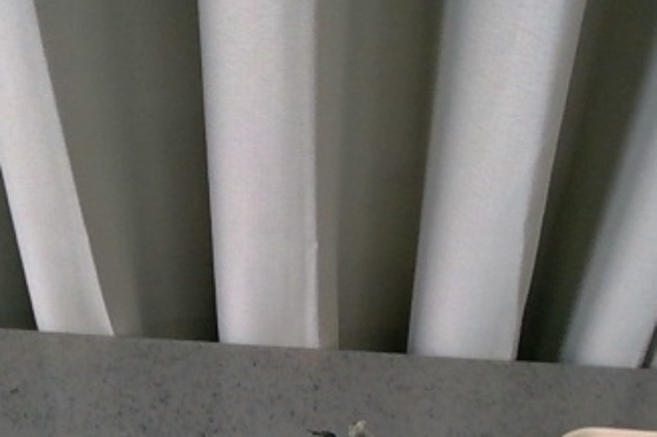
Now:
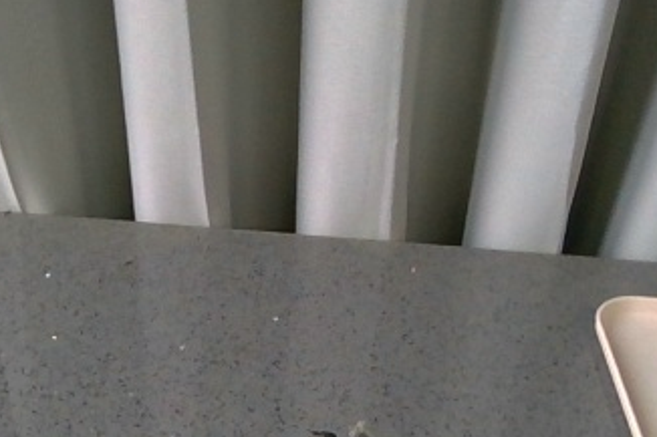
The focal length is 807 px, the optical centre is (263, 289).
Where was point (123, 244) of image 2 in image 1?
[17, 354]
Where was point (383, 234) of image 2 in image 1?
[311, 342]
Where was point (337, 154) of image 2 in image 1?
[252, 258]
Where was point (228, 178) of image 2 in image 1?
[134, 280]
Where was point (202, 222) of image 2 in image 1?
[105, 331]
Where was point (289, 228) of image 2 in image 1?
[210, 328]
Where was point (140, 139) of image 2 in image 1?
[26, 244]
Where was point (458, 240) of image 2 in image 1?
[400, 342]
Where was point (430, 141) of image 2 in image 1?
[360, 238]
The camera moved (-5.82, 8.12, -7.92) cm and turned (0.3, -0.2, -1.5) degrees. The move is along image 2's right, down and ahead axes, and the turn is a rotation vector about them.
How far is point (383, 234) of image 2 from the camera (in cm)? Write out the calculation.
In image 1: (311, 342)
Lens distortion: small
Corrected for the turn = (311, 342) rotated by (-0.3, 0.2, 1.5) degrees = (312, 348)
Disparity in y = 348 − 234 = 114 px
Pixels from centre = 348 − 289 = 59 px
Depth = (focal length × move down − pixels from centre × move ahead) ÷ disparity = (807 × 8.12 − 59 × (-7.92)) ÷ 114 = (6552.84 − (-467.28)) ÷ 114 = 7020.12 ÷ 114 = 61.6 cm
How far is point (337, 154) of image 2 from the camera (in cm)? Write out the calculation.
In image 1: (252, 258)
Lens distortion: small
Corrected for the turn = (252, 258) rotated by (-0.3, 0.2, 1.5) degrees = (256, 262)
Disparity in y = 262 − 154 = 108 px
Pixels from centre = 262 − 289 = -27 px
Depth = (focal length × move down − pixels from centre × move ahead) ÷ disparity = (807 × 8.12 − (-27) × (-7.92)) ÷ 108 = (6552.84 − 213.84) ÷ 108 = 6339 ÷ 108 = 58.7 cm
